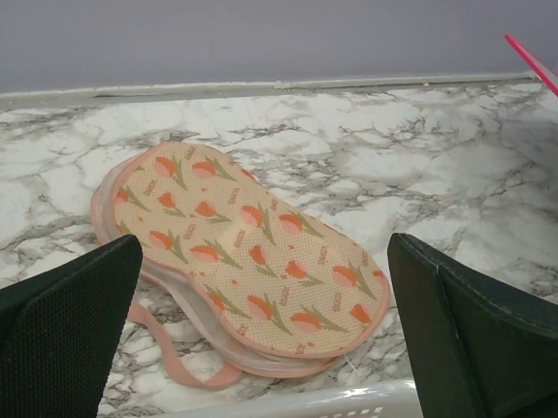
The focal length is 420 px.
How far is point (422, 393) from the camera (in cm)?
11.6
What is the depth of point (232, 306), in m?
0.382
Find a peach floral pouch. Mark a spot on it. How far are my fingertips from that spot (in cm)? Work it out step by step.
Where the fingertips would meet: pixel (263, 243), depth ~ 14.9 cm
Peach floral pouch: pixel (279, 287), depth ~ 42.3 cm
Ahead = object depth - fingertip depth = 42.3 - 14.9 = 27.4 cm
Right of the fingertips ~ 0.2 cm
Down from the fingertips ~ 7.9 cm
Distance = sqrt(ahead**2 + right**2 + down**2) = sqrt(27.4**2 + 0.2**2 + 7.9**2) = 28.5 cm
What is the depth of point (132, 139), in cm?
54.3
